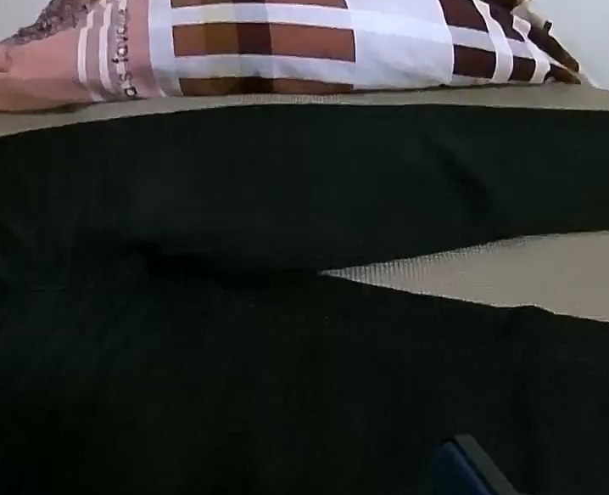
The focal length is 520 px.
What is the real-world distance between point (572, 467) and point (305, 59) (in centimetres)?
40.2

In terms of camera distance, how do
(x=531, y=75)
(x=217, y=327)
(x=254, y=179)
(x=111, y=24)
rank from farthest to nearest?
1. (x=531, y=75)
2. (x=111, y=24)
3. (x=254, y=179)
4. (x=217, y=327)

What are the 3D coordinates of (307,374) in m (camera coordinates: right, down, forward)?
(0.002, 0.062, 0.251)

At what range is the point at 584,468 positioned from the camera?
0.225 metres

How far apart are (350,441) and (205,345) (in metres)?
0.087

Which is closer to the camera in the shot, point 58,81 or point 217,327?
point 217,327

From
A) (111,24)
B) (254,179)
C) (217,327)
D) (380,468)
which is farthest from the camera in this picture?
(111,24)

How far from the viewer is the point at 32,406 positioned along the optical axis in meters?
0.227

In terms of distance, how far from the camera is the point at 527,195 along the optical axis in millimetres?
392

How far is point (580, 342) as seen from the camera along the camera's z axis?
0.925ft

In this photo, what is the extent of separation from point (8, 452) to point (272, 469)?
0.130 metres

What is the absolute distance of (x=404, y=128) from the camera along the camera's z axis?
45.2 cm

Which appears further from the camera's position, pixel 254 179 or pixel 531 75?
pixel 531 75

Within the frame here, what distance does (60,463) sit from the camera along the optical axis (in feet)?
0.690

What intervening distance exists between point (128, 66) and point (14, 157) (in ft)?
0.454

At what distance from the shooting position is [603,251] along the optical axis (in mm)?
349

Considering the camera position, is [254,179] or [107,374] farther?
[254,179]

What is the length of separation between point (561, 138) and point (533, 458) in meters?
0.345

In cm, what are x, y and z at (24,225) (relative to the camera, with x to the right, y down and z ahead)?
(-19.5, -1.8, 32.8)

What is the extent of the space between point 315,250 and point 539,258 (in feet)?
0.522

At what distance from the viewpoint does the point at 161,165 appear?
390 millimetres

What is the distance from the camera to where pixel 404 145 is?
43.0 centimetres

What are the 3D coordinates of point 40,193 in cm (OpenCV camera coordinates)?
(-20.0, -4.5, 36.1)
